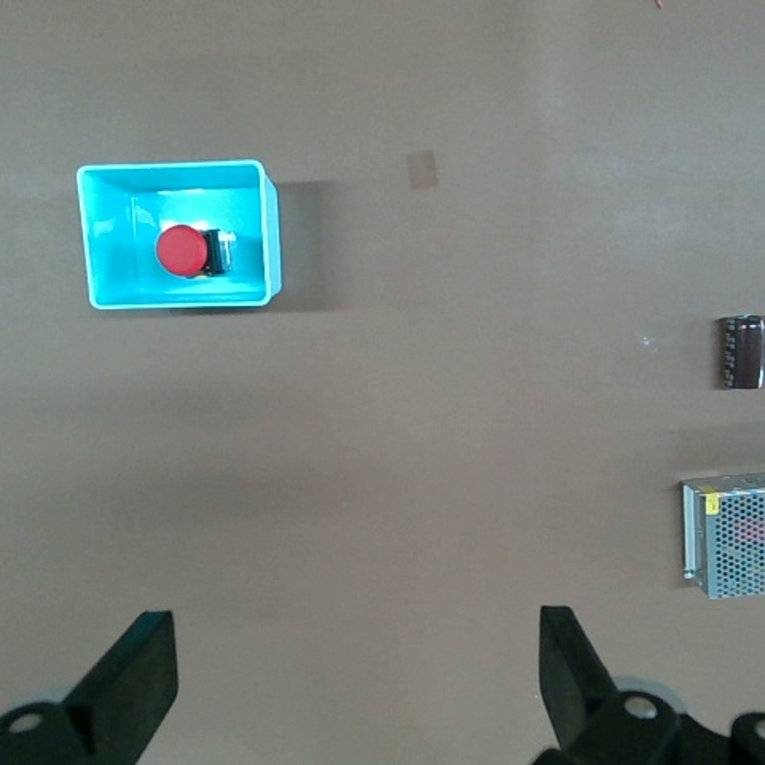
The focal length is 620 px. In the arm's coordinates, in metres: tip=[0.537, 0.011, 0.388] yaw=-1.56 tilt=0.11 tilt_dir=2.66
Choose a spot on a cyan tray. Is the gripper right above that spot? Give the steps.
Cyan tray: at (96, 241)
Where the gripper would land: (411, 376)
Error right in the picture ≈ -0.246 m
Error up in the picture ≈ 0.122 m
Picture right, in the arm's axes = (cos(yaw), sin(yaw)) = (cos(-1.56), sin(-1.56)) = (0.011, -1.000)
Picture up, in the arm's axes = (-sin(yaw), cos(yaw)) = (1.000, 0.011)
Move = error right × picture right + error up × picture up = -0.246 × (0.011, -1.000) + 0.122 × (1.000, 0.011) = (0.119, 0.247) m
Target = tip + move = (0.537, 0.011) + (0.119, 0.247) = (0.656, 0.258) m
Distance to move = √(0.119² + 0.247²) = 0.274 m
Lined up (within 0.02 m)? 0.274 ≥ 0.02, so no
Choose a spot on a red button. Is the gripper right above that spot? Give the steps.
Red button: at (180, 252)
Where the gripper would land: (411, 376)
Error right in the picture ≈ -0.171 m
Error up in the picture ≈ 0.111 m
Picture right, in the arm's axes = (cos(yaw), sin(yaw)) = (cos(-1.56), sin(-1.56)) = (0.011, -1.000)
Picture up, in the arm's axes = (-sin(yaw), cos(yaw)) = (1.000, 0.011)
Move = error right × picture right + error up × picture up = -0.171 × (0.011, -1.000) + 0.111 × (1.000, 0.011) = (0.109, 0.172) m
Target = tip + move = (0.537, 0.011) + (0.109, 0.172) = (0.646, 0.183) m
Distance to move = √(0.109² + 0.172²) = 0.204 m
Lined up (within 0.02 m)? 0.204 ≥ 0.02, so no
